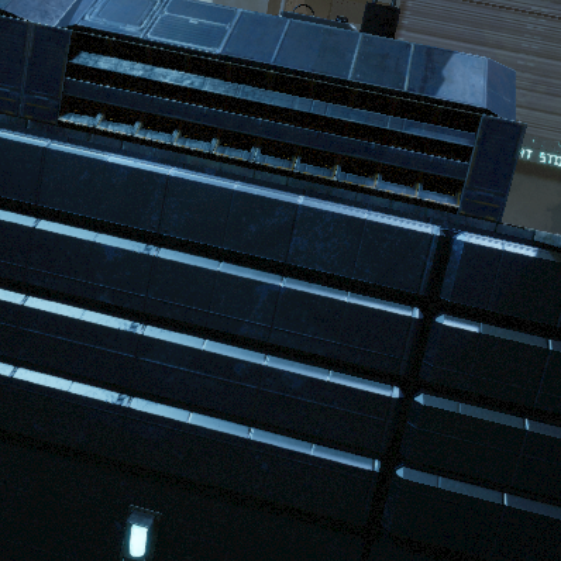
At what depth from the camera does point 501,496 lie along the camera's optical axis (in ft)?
17.4

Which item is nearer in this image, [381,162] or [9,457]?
[381,162]

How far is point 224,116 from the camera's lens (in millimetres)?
5273

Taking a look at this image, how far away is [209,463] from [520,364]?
3768 millimetres

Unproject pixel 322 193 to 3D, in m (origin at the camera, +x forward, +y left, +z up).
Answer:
(5.27, -0.51, 1.05)

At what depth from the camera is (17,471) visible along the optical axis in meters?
6.40

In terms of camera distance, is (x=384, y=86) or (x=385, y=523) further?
(x=385, y=523)

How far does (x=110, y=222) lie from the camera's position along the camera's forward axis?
208 inches

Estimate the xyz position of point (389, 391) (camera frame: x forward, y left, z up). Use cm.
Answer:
(524, -126, -123)

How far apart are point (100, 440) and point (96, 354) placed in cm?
108

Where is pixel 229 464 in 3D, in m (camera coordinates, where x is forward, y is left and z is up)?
(5.68, 0.58, -2.14)

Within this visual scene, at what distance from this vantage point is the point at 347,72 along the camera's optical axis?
16.7 feet

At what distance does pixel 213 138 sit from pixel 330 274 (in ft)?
7.20

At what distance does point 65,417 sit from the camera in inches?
232

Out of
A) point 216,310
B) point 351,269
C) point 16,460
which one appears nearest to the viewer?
point 351,269

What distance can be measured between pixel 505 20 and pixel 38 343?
16023 mm

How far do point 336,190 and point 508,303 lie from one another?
228cm

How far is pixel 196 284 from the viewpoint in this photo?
17.3 feet

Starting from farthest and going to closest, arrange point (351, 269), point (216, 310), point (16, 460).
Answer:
point (16, 460)
point (216, 310)
point (351, 269)

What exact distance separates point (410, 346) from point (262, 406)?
185 centimetres

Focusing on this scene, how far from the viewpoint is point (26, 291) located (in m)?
5.86

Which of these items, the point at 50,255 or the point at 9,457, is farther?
the point at 9,457

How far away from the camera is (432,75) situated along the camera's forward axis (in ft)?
16.7
